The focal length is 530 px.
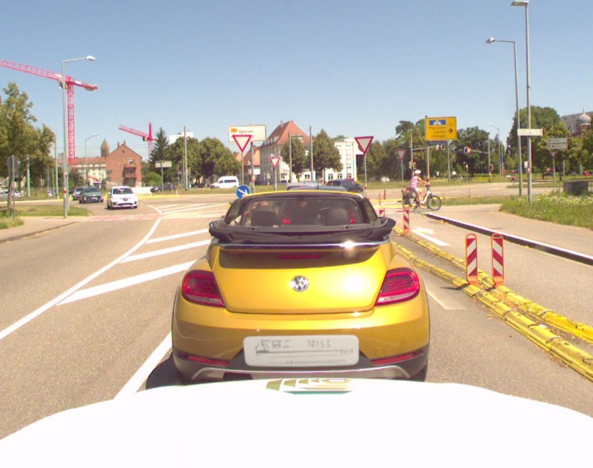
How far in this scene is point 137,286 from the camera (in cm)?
803

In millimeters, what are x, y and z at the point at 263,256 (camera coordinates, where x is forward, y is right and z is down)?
(3650, -217, 137)

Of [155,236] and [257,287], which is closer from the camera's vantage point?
[257,287]

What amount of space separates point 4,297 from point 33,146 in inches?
1255

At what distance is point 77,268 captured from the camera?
34.5 feet

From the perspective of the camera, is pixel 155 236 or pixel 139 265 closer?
pixel 139 265

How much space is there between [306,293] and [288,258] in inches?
13.4

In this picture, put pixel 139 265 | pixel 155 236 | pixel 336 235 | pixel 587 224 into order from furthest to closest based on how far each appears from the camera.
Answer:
pixel 155 236, pixel 587 224, pixel 139 265, pixel 336 235

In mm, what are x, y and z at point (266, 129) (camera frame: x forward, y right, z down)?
(25405, -1454, -5047)

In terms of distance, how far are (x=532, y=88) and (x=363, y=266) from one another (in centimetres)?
1994

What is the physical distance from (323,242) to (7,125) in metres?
38.5

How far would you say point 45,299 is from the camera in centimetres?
754

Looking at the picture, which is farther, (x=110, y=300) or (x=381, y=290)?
(x=110, y=300)

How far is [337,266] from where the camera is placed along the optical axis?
140 inches

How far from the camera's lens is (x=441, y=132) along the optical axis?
2519 cm

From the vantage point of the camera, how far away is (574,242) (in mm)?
11210

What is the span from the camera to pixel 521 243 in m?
12.4

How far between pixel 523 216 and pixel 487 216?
1228mm

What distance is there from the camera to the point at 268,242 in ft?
12.4

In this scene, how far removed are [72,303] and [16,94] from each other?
3523cm

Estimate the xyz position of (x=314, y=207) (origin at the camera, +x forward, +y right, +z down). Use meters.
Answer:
(4.78, 0.16, -0.25)

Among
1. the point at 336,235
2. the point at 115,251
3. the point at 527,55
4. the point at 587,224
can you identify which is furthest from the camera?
the point at 527,55

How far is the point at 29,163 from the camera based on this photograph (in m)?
36.6
